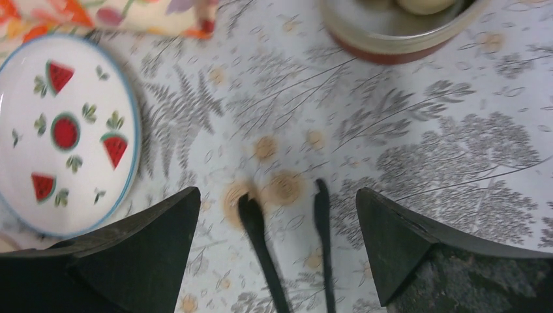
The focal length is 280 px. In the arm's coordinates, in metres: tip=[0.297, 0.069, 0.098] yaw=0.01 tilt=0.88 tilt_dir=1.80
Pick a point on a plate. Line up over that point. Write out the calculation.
Plate: pixel (70, 117)
Going straight down, the gripper lands at: (308, 179)
Offset right in the image ≈ -0.251 m
Offset up in the image ≈ 0.061 m
Image right, in the arm's axes = (cos(yaw), sin(yaw)) = (cos(0.01), sin(0.01)) = (1.000, 0.010)
Image up, in the arm's axes = (-sin(yaw), cos(yaw)) = (-0.010, 1.000)
Move = offset right × image right + offset up × image up = -0.251 × (1.000, 0.010) + 0.061 × (-0.010, 1.000) = (-0.252, 0.058) m
Target = tip + move = (0.297, 0.069) + (-0.252, 0.058) = (0.045, 0.127) m
Length of the move = √((-0.252)² + 0.058²) = 0.259 m
Lined up already (within 0.02 m)? 0.259 ≥ 0.02, so no
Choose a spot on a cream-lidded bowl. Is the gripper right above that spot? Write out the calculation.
Cream-lidded bowl: pixel (385, 24)
Going straight down, the gripper lands at: (308, 179)
Offset right in the image ≈ 0.062 m
Offset up in the image ≈ 0.122 m
Image right, in the arm's axes = (cos(yaw), sin(yaw)) = (cos(0.01), sin(0.01)) = (1.000, 0.010)
Image up, in the arm's axes = (-sin(yaw), cos(yaw)) = (-0.010, 1.000)
Move = offset right × image right + offset up × image up = 0.062 × (1.000, 0.010) + 0.122 × (-0.010, 1.000) = (0.061, 0.123) m
Target = tip + move = (0.297, 0.069) + (0.061, 0.123) = (0.358, 0.192) m
Length of the move = √(0.061² + 0.123²) = 0.137 m
Lined up (within 0.02 m)? 0.137 ≥ 0.02, so no
